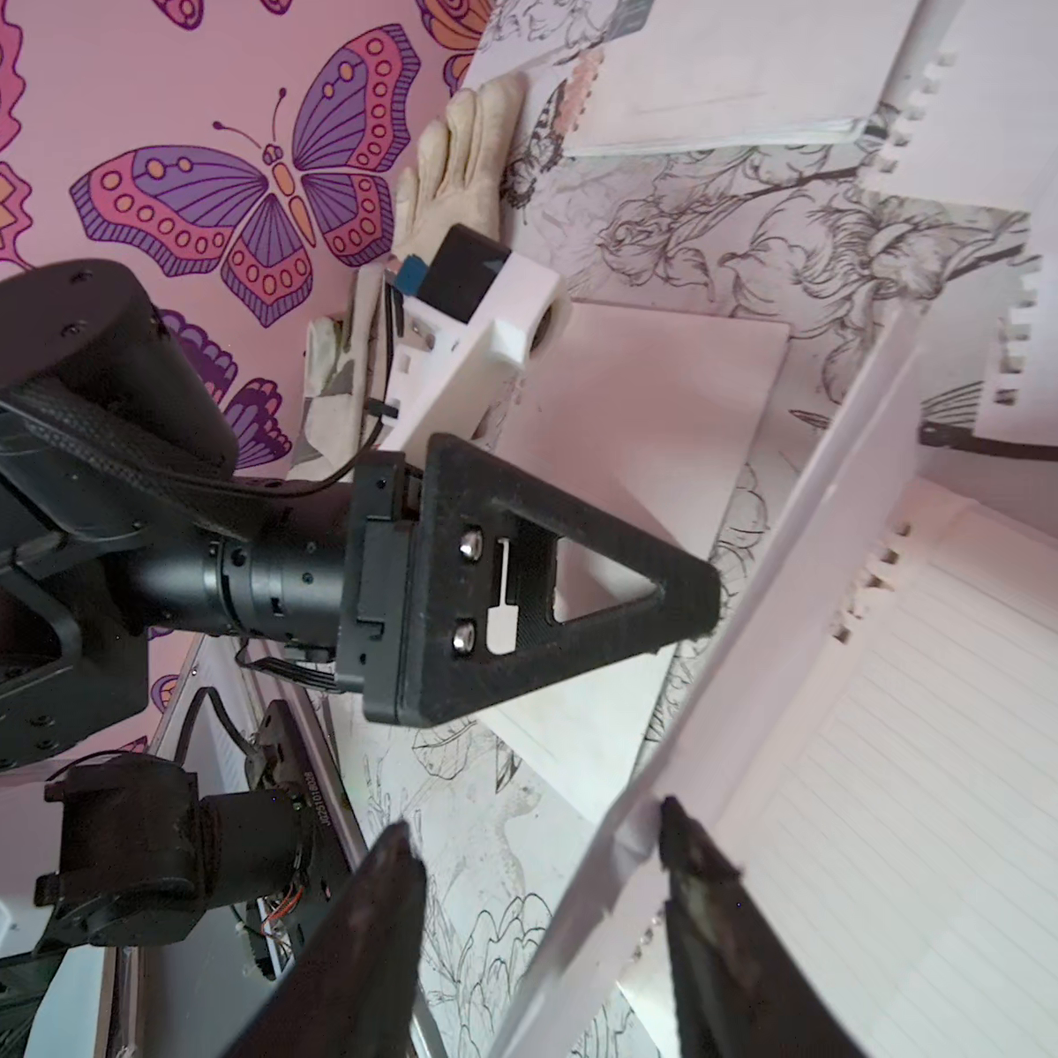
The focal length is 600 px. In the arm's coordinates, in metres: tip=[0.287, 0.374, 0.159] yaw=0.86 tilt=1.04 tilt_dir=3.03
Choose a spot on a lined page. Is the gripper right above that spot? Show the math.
Lined page: at (1049, 868)
Going straight down, the gripper lands at: (853, 796)
Gap right in the picture ≈ 0.047 m
Gap up in the picture ≈ -0.013 m
Picture right, in the arm's axes = (cos(yaw), sin(yaw)) = (cos(0.86), sin(0.86)) = (0.652, 0.758)
Picture up, in the arm's axes = (-sin(yaw), cos(yaw)) = (-0.758, 0.652)
Move = gap right × picture right + gap up × picture up = 0.047 × (0.652, 0.758) + (-0.013) × (-0.758, 0.652) = (0.040, 0.027) m
Target = tip + move = (0.287, 0.374) + (0.040, 0.027) = (0.327, 0.401) m
Length of the move = √(0.040² + 0.027²) = 0.048 m
Lined up (within 0.02 m)? 0.048 ≥ 0.02, so no
